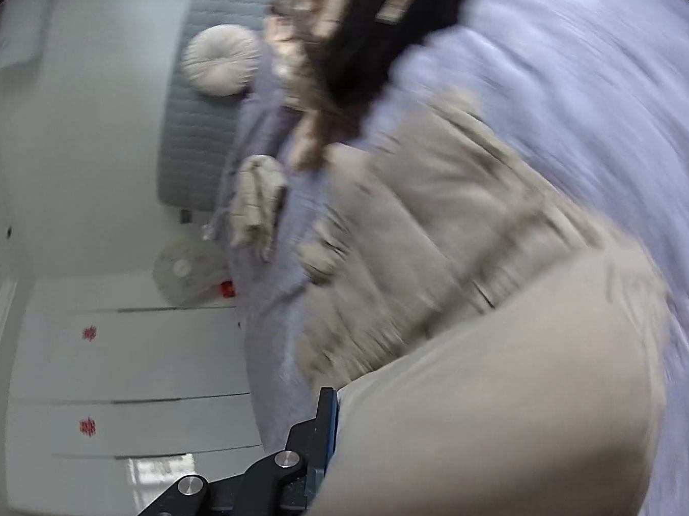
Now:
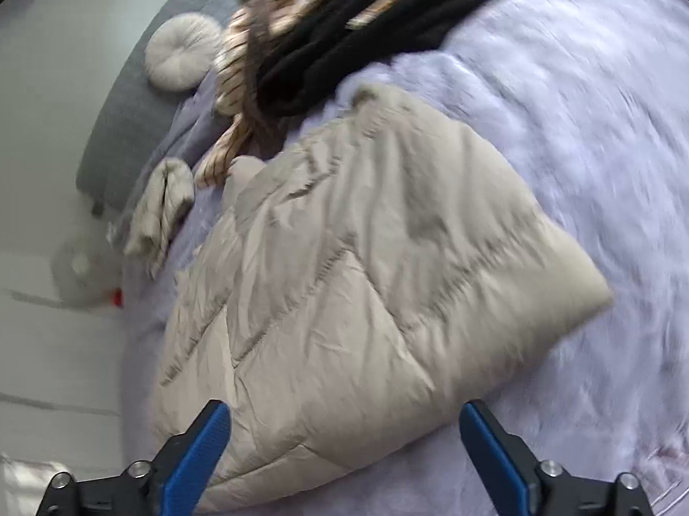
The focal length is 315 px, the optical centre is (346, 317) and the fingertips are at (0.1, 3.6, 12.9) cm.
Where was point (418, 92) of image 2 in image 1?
[458, 70]
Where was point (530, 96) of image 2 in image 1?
[539, 60]
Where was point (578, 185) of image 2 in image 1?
[589, 131]
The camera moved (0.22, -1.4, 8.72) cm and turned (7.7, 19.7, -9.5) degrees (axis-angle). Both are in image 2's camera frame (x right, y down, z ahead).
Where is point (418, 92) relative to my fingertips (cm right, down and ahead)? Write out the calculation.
In image 1: (458, 70)
Lens distortion: too large to triangulate
Depth ≈ 21.9 cm
Right of the camera ≈ 6.3 cm
Down from the camera ≈ -19.8 cm
Offset = (right, down, depth) − fingertips = (6.3, -19.8, 21.9) − (0.1, 3.6, 12.9) = (6.2, -23.4, 9.0) cm
Would the fingertips close on that exact spot? no
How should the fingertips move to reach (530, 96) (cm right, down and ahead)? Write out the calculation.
In image 1: (539, 60)
Lens distortion: too large to triangulate
Depth ≈ 14.3 cm
Right of the camera ≈ 12.4 cm
Down from the camera ≈ -14.8 cm
Offset = (right, down, depth) − fingertips = (12.4, -14.8, 14.3) − (0.1, 3.6, 12.9) = (12.3, -18.4, 1.4) cm
Would the fingertips close on that exact spot? no
